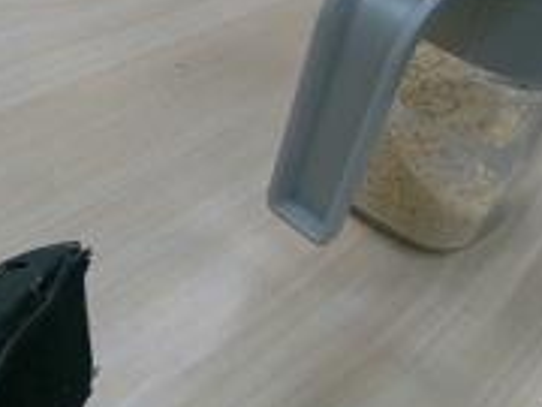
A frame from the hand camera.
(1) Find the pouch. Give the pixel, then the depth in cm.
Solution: not found
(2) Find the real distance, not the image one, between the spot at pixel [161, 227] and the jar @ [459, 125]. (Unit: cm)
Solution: about 9.1 centimeters
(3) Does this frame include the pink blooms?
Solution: no
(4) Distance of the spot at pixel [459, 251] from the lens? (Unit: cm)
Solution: about 21.4 centimeters
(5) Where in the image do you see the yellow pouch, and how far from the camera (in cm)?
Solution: no yellow pouch in this image
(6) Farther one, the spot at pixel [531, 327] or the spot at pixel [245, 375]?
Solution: the spot at pixel [531, 327]
